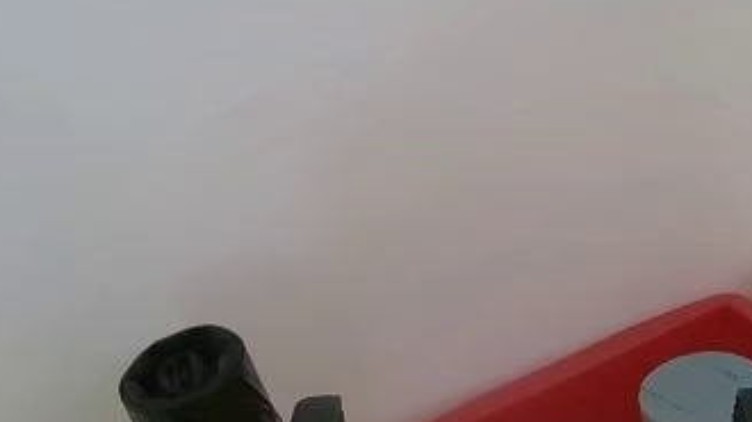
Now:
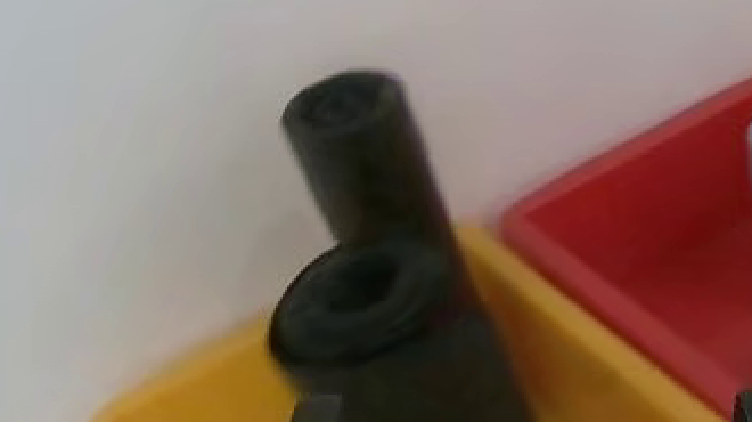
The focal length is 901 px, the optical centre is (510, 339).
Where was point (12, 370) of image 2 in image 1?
out of view
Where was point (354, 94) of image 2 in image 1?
[197, 356]
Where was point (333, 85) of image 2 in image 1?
[181, 342]
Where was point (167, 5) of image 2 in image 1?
[38, 244]
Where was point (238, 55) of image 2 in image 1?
[112, 290]
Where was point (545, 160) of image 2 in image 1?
[445, 389]
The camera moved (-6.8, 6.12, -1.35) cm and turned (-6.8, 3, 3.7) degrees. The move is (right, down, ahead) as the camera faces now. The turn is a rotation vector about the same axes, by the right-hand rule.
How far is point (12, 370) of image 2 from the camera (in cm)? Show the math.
In image 1: out of view, so can't triangulate
Depth by eye ≈ 37.0 cm
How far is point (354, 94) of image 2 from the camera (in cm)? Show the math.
In image 1: (197, 356)
Lens distortion: small
With the camera's turn undone = (197, 356) rotated by (6.8, -3, -3.7) degrees = (140, 270)
Shift in x = 140 − 354 = -214 px
Pixels from centre = 140 − 510 = -370 px
Depth = (focal length × move right − pixels from centre × move ahead) / shift = (901 × (-6.8) − (-370) × (-1.35)) / (-214) = (-6126.8 − 499.5) / (-214) = -6626.3 / (-214) = 31.0 cm
